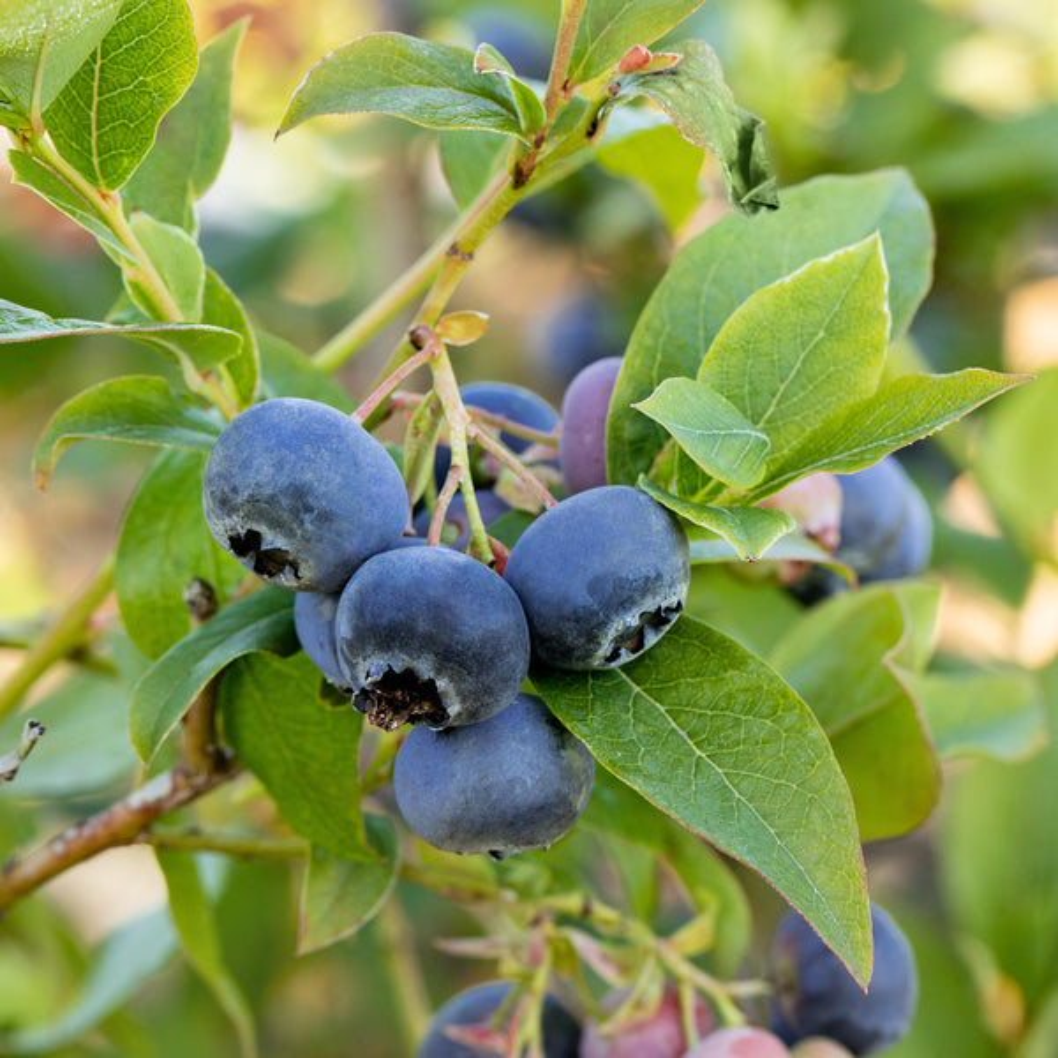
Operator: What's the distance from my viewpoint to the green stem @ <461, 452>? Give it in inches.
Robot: 6 in.
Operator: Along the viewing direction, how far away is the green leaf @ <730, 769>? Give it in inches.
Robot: 6 in.
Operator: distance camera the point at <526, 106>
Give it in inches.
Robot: 6 in.
